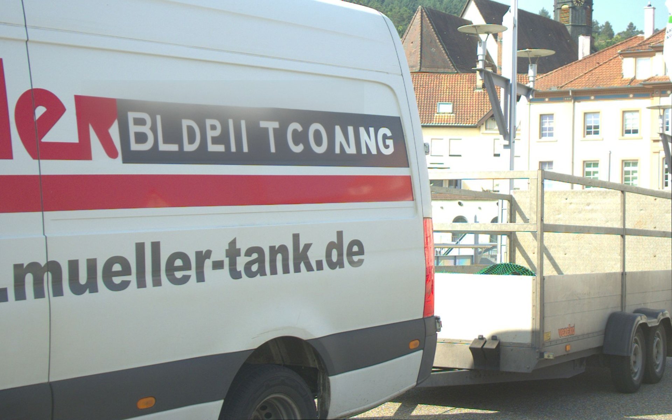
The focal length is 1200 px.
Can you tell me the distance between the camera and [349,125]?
6.33 metres

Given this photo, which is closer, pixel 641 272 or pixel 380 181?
pixel 380 181

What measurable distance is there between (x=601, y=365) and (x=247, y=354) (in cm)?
511

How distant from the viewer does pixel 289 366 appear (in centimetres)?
644

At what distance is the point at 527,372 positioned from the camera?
27.9ft

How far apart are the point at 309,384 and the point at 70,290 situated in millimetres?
1637

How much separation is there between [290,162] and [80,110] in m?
1.27

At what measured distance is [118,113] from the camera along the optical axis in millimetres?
5036

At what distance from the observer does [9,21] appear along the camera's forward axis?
185 inches

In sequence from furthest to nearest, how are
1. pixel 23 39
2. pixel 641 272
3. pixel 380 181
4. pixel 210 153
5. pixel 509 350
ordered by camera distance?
pixel 641 272
pixel 509 350
pixel 380 181
pixel 210 153
pixel 23 39

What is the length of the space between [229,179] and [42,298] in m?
1.20

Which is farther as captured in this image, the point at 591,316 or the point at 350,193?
the point at 591,316

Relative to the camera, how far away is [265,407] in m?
5.64

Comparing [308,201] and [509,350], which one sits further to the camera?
[509,350]

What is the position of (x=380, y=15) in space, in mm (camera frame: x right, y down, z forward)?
(273, -1095, 6948)

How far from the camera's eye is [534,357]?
854 centimetres

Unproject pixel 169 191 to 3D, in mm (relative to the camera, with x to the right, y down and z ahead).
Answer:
(-714, -59, 5202)

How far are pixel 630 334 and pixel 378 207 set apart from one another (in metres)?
4.11

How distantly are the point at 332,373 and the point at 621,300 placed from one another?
14.1 ft

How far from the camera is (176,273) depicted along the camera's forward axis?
5171mm

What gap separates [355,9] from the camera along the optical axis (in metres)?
6.74

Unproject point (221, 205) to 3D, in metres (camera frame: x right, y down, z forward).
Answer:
(-0.51, 0.00, 5.47)

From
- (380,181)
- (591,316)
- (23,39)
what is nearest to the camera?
(23,39)
